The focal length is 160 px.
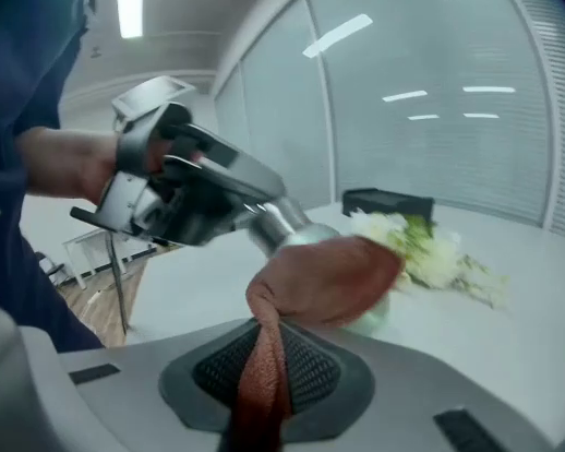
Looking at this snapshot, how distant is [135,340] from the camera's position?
0.134m

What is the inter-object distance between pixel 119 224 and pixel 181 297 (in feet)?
0.565

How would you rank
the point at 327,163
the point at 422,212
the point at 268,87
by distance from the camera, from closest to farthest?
the point at 422,212 < the point at 327,163 < the point at 268,87

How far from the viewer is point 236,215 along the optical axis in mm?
163

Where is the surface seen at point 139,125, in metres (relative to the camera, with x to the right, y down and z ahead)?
(-0.107, -0.080, 0.090)

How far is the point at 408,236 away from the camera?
0.593 feet

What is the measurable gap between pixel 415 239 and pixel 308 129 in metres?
1.168

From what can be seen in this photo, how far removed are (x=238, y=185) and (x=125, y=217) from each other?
93 mm

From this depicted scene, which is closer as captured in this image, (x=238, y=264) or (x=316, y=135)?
(x=238, y=264)

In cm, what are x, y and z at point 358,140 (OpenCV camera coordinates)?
(42.6, -48.1, 84.3)

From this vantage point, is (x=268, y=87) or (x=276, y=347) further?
(x=268, y=87)

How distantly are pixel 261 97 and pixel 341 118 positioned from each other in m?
0.988

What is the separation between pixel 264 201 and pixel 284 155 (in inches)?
54.00

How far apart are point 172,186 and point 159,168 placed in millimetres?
29

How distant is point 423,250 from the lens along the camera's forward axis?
17.5 cm

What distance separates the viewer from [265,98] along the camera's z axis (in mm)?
1370

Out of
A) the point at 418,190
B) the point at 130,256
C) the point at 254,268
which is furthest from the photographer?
the point at 130,256

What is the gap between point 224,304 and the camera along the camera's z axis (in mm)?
202

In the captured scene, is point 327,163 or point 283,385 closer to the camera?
point 283,385

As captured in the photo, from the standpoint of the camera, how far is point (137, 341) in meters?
0.133

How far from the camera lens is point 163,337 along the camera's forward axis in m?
0.144

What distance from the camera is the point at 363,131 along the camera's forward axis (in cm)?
80.0

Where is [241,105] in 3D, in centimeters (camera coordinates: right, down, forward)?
(-46.7, -145.8, 172.6)
